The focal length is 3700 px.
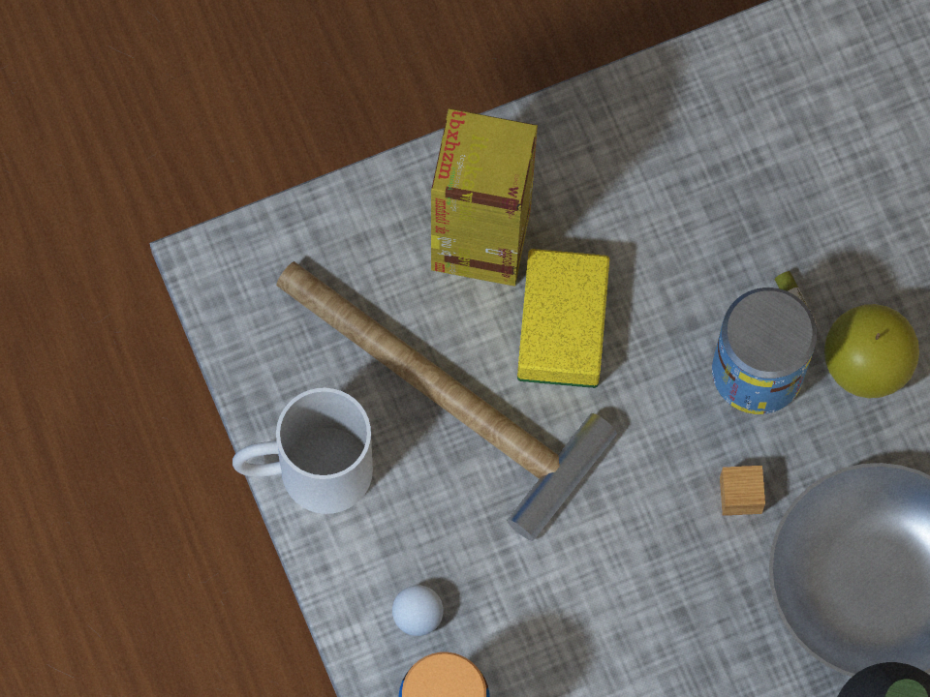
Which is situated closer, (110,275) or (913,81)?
(913,81)

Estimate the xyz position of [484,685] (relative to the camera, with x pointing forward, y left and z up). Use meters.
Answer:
(2.750, -0.015, -0.251)

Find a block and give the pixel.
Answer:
(742, 490)

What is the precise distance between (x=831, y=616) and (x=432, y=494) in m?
0.33

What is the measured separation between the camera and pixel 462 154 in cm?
281.3

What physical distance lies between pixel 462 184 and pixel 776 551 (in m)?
0.38

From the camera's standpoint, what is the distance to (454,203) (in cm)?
282.5

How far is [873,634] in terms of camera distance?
290.4 cm

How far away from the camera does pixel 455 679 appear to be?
9.022ft

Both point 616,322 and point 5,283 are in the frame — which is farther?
point 5,283

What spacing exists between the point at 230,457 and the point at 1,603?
27.0 cm

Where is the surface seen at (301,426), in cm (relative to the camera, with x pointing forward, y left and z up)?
(292.2, 12.9, -6.2)

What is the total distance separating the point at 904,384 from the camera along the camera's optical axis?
2932 mm

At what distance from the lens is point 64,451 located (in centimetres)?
371.6

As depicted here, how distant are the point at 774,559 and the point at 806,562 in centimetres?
4.1

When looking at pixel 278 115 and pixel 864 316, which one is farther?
pixel 278 115

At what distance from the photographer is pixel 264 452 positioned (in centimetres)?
285.3

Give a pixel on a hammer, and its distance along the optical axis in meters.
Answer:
[463,404], 2.934 meters

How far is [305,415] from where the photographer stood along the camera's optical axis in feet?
9.52
